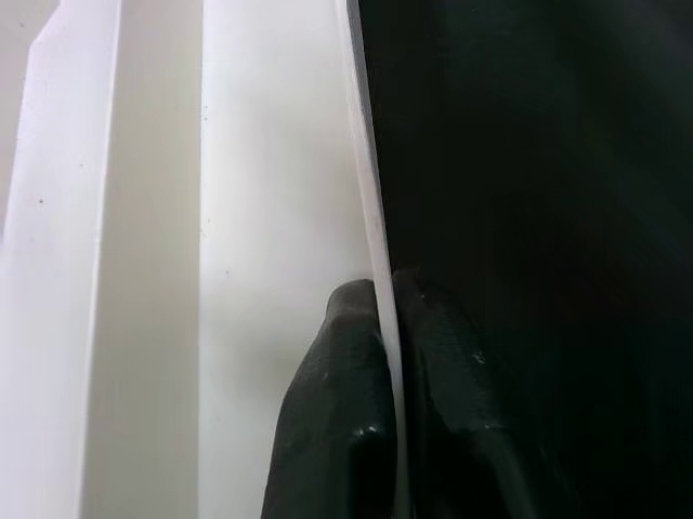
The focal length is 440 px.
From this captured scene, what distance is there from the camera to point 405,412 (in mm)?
66

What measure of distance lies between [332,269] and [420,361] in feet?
0.162

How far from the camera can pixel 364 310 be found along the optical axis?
0.074m

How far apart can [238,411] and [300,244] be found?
0.044m

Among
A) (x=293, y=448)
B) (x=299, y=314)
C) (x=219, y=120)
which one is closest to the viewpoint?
(x=293, y=448)

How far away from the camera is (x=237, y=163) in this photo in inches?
5.37

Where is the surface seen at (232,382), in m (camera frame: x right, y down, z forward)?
(-0.029, 0.030, 0.108)

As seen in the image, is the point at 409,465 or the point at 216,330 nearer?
the point at 409,465

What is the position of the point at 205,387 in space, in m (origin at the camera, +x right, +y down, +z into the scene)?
(-0.036, 0.032, 0.110)

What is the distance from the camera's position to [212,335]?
116mm

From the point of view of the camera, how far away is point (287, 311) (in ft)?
0.365

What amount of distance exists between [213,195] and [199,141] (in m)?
0.026

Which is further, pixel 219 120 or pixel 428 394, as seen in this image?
pixel 219 120

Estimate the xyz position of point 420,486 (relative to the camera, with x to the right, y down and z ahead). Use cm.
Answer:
(1.0, 3.3, 6.3)

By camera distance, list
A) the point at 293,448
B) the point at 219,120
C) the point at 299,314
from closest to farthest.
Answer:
the point at 293,448
the point at 299,314
the point at 219,120

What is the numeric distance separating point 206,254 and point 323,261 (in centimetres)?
3.8

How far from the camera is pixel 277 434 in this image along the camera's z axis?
0.061 m

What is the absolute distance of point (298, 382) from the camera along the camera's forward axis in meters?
0.065

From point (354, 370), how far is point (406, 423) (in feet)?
0.041

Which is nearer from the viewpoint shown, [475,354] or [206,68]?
[475,354]

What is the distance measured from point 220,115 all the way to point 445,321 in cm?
11.5

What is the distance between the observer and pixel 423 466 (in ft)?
0.205

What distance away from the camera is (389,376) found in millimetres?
63
